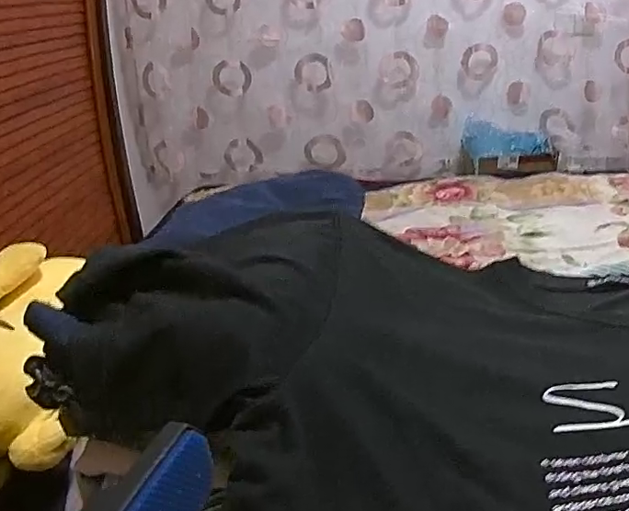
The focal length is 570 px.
The depth at the point at (309, 397) is 27 cm.
In the real scene, the point at (107, 33) and the point at (309, 397) are separated by 124 cm, point to point.
In camera coordinates, the point at (82, 63) has a depth of 115 cm.
The camera sees the point at (397, 19) at a depth of 197 cm.
The Euclidean distance from the point at (517, 209) to the point at (397, 19) measures 101 cm.
The depth of the point at (543, 113) is 204 cm.
